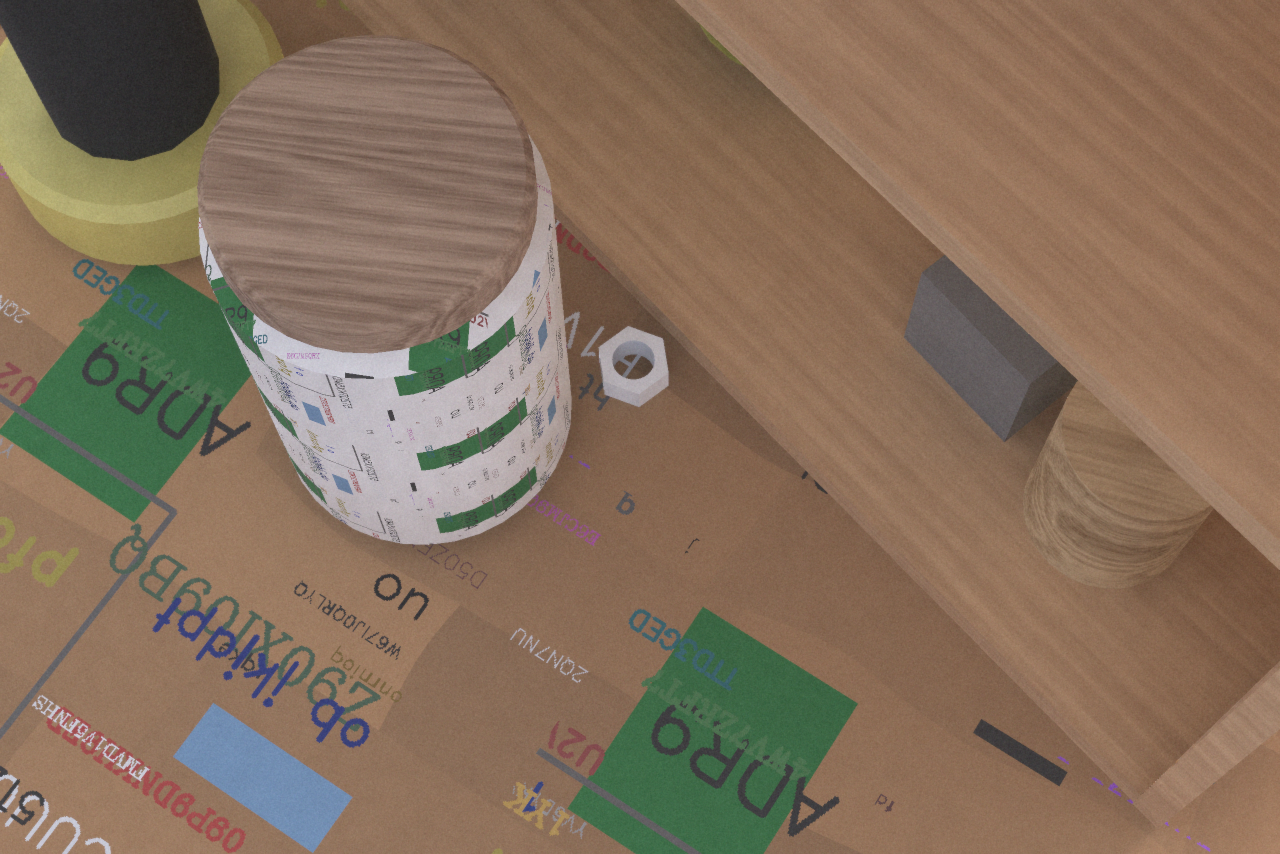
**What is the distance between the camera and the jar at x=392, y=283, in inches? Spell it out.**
Eighteen inches.

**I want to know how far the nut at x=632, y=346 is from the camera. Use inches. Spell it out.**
Twenty-four inches.

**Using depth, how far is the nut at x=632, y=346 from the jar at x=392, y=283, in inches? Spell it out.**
Six inches.

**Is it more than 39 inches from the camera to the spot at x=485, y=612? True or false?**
False.

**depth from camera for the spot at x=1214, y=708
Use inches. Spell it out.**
Twenty-two inches.

